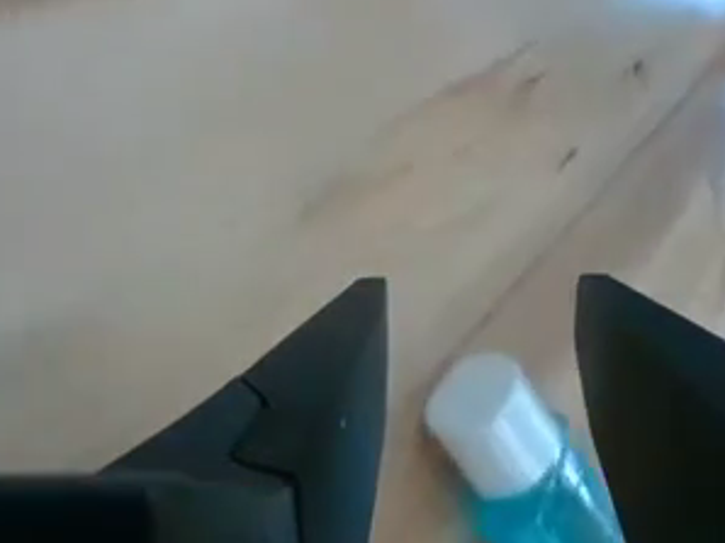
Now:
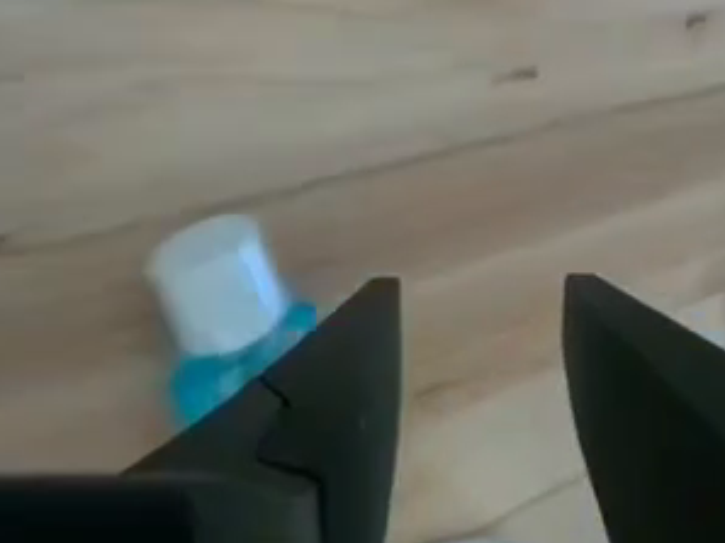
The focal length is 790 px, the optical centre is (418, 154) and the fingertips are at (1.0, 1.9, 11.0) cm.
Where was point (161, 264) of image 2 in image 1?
[437, 416]
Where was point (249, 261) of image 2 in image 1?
[521, 397]
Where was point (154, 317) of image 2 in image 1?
[451, 467]
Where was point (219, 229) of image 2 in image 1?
[482, 373]
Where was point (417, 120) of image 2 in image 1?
[531, 221]
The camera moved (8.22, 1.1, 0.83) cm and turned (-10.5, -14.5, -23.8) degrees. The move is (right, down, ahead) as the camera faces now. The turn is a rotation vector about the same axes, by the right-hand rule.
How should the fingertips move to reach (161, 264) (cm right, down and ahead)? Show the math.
Match in image 1: (437, 416)
Lens distortion: small
Corrected for the turn = (437, 416) rotated by (10.5, 14.5, 23.8) degrees = (554, 297)
Parallax in x = 554 - 161 = 393 px
Pixels from centre = 554 - 418 = 136 px
Depth = (focal length × move right - pixels from centre × move ahead) / parallax = (790 × 8.22 - 136 × 0.83) / 393 = (6493.8 - 112.88) / 393 = 6380.92 / 393 = 16.2 cm
Right of the camera = (x - centre x) × depth / focal length = (161 - 418) × 16.2 / 790 = -5.3 cm
Down from the camera = (y - centre y) × depth / focal length = (264 - 154) × 16.2 / 790 = 2.3 cm
Offset = (right, down, depth) - fingertips = (-5.3, 2.3, 16.2) - (1.0, 1.9, 11.0) = (-6.3, 0.4, 5.2) cm
Between the fingers? no
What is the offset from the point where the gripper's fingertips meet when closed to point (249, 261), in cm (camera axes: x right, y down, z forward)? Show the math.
Match in image 1: (521, 397)
Lens distortion: small
Corrected for the turn = (521, 397) rotated by (10.5, 14.5, 23.8) degrees = (640, 319)
Parallax in x = 640 - 249 = 391 px
Pixels from centre = 640 - 418 = 222 px
Depth = (focal length × move right - pixels from centre × move ahead) / parallax = (790 × 8.22 - 222 × 0.83) / 391 = (6493.8 - 184.26) / 391 = 6309.54 / 391 = 16.1 cm
Right of the camera = (x - centre x) × depth / focal length = (249 - 418) × 16.1 / 790 = -3.4 cm
Down from the camera = (y - centre y) × depth / focal length = (261 - 154) × 16.1 / 790 = 2.2 cm
Offset = (right, down, depth) - fingertips = (-3.4, 2.2, 16.1) - (1.0, 1.9, 11.0) = (-4.4, 0.3, 5.1) cm
Between the fingers? no
